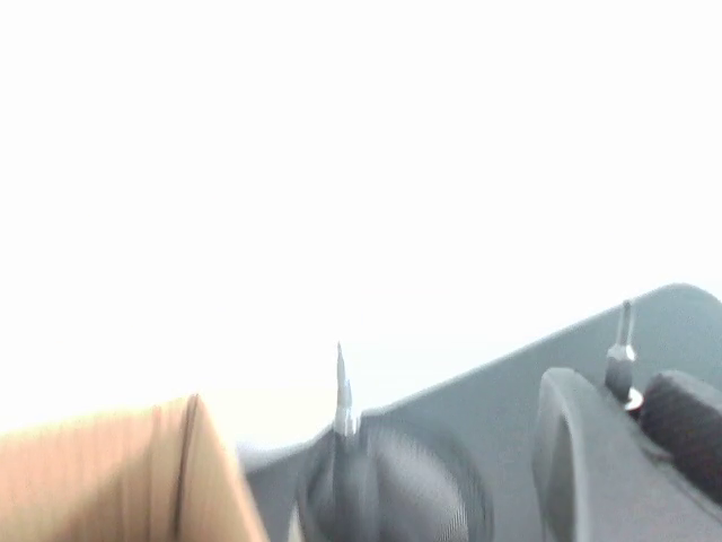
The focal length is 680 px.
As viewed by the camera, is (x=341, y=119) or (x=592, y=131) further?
(x=592, y=131)

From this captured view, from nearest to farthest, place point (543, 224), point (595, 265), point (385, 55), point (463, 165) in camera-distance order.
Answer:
point (385, 55)
point (463, 165)
point (543, 224)
point (595, 265)

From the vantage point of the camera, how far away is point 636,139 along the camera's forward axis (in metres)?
0.434

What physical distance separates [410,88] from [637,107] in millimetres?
176

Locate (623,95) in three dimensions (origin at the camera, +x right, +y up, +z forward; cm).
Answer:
(15.3, 11.0, 39.6)

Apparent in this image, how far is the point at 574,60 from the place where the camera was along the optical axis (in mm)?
356

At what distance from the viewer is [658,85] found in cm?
40.7

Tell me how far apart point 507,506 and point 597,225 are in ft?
0.661

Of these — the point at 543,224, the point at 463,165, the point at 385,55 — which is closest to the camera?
the point at 385,55

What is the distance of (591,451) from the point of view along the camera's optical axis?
87mm

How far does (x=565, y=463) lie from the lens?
0.311 feet

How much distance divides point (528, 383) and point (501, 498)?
0.105 meters

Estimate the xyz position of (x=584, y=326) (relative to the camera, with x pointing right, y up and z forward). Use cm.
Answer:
(18.6, -3.3, 56.2)

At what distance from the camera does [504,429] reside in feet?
1.549

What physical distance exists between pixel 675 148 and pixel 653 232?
8.6 centimetres

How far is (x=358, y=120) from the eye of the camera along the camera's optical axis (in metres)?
0.307

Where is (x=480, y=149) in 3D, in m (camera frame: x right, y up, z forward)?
(0.065, 0.072, 0.363)

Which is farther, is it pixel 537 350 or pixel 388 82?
pixel 537 350

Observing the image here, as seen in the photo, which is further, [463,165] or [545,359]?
[545,359]

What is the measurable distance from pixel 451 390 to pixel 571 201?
154mm

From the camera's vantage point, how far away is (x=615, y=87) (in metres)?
0.387

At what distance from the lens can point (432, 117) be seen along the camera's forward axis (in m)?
0.331

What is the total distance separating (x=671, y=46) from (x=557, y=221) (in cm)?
12.1
